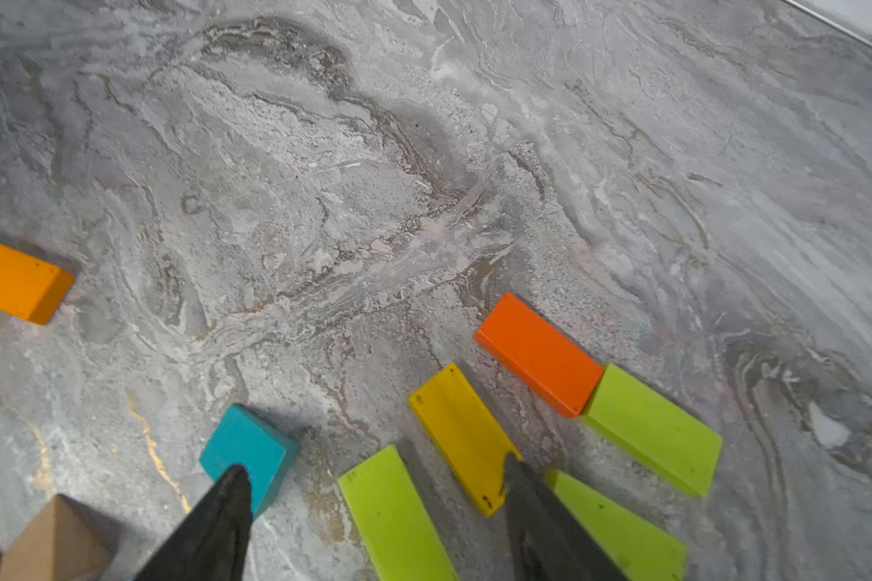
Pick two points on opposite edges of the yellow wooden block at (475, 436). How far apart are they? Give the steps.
Actual span ≈ 2.9 cm
Edge pixels: (445, 457), (497, 422)
Span in pixels = √((497 − 445)² + (457 − 422)²) = 63 px
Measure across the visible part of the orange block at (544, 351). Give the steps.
Actual span ≈ 3.2 cm
Edge pixels: (521, 380), (560, 332)
Span in pixels = √((560 − 521)² + (380 − 332)²) = 62 px
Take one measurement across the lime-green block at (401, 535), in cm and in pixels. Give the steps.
Actual span ≈ 3.0 cm
Edge pixels: (367, 551), (432, 522)
Span in pixels = √((432 − 367)² + (551 − 522)²) = 71 px
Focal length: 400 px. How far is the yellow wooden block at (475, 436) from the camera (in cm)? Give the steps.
Depth = focal length × actual span / span in pixels = 400 × 2.9 / 63 = 18.4 cm
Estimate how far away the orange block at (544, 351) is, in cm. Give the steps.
Depth = focal length × actual span / span in pixels = 400 × 3.2 / 62 = 20.6 cm
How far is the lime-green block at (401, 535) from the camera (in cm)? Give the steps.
Depth = focal length × actual span / span in pixels = 400 × 3.0 / 71 = 16.9 cm
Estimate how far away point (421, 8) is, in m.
0.324
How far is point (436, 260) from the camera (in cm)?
24.2
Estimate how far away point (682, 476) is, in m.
0.193
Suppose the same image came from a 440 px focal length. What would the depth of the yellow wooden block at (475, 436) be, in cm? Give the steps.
Depth = focal length × actual span / span in pixels = 440 × 2.9 / 63 = 20.3 cm
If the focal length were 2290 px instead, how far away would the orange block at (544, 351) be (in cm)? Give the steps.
Depth = focal length × actual span / span in pixels = 2290 × 3.2 / 62 = 118.2 cm
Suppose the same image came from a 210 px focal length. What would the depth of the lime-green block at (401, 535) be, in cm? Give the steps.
Depth = focal length × actual span / span in pixels = 210 × 3.0 / 71 = 8.9 cm
